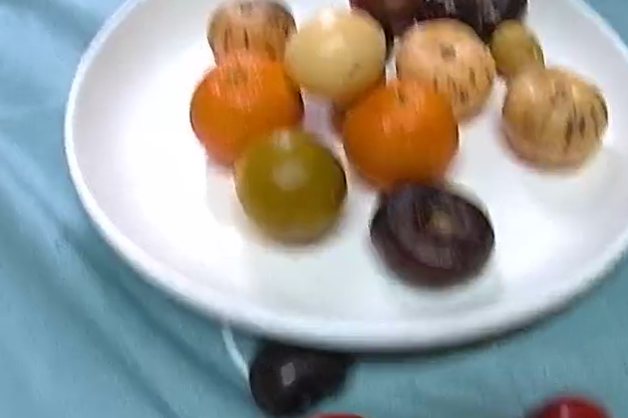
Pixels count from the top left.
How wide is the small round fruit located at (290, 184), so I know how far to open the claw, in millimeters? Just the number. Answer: 41
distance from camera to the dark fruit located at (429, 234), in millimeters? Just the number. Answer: 207
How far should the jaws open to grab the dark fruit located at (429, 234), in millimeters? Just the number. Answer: 42
